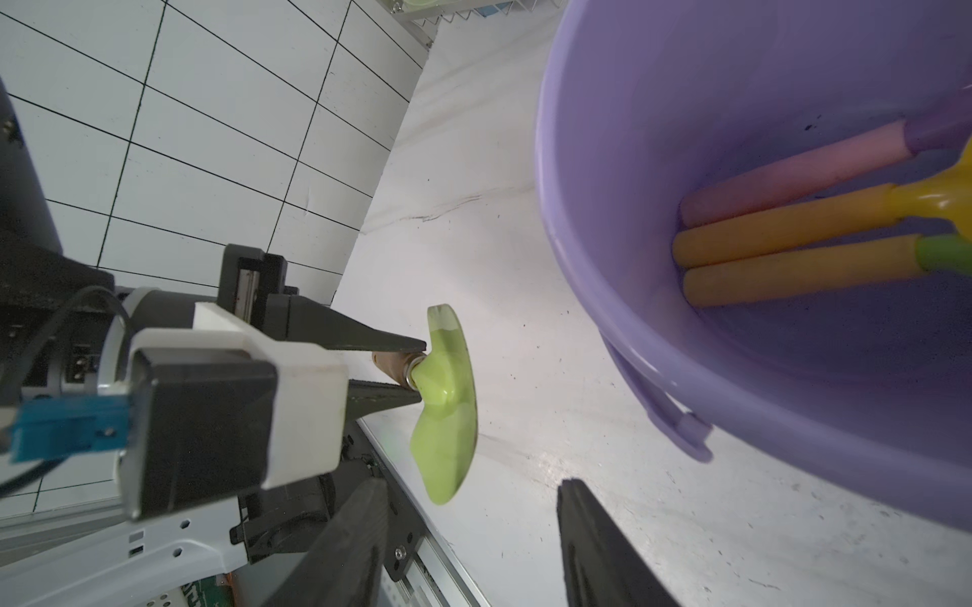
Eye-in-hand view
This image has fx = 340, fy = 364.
What's the lateral misalignment of the lilac bucket at 683,93 relative to the jaws? Measure in centimeters.
Right: 10.9 centimetres

Along the approach direction, how far is the lilac bucket at 683,93 past the fingertips? Measure in centimeters.
~14.6 centimetres

Which direction along the image's vertical axis must the gripper shift to point at the lilac bucket at 683,93?
Up

